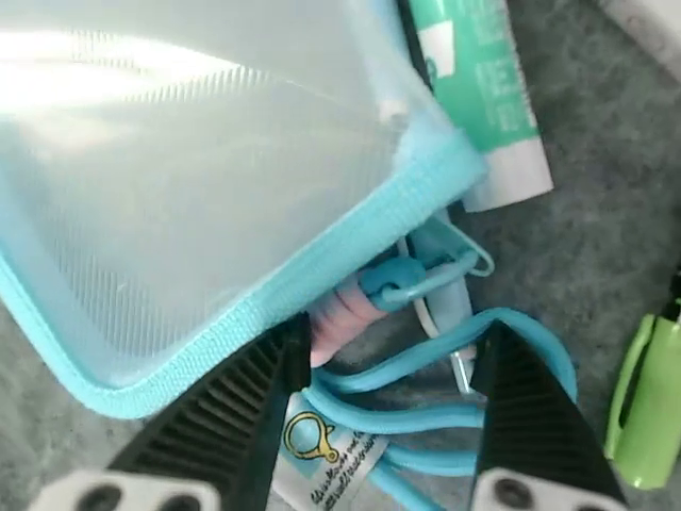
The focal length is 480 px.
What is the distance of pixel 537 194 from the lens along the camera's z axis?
11.1 cm

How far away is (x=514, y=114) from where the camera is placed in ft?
0.354

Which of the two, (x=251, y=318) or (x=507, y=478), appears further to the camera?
(x=251, y=318)

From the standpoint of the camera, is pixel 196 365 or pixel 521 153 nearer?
pixel 521 153

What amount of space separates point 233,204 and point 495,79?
74 mm

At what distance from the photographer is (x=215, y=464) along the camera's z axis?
3.22 inches

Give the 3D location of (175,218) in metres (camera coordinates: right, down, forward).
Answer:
(-0.051, -0.011, 0.138)

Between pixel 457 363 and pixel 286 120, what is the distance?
78mm

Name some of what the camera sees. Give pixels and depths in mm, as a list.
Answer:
- tube (479, 86): 108 mm
- pouch (214, 181): 134 mm

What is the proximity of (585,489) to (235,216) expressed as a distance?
10.2cm

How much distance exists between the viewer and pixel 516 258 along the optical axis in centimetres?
11.9

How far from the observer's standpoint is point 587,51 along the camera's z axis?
0.357 ft

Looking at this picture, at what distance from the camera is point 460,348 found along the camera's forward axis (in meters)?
0.122

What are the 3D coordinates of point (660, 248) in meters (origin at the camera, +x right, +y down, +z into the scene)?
(0.072, -0.002, 0.111)

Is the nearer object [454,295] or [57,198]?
[454,295]

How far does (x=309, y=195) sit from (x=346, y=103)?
25mm

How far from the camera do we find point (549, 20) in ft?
0.360

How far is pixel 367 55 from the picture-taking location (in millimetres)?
118
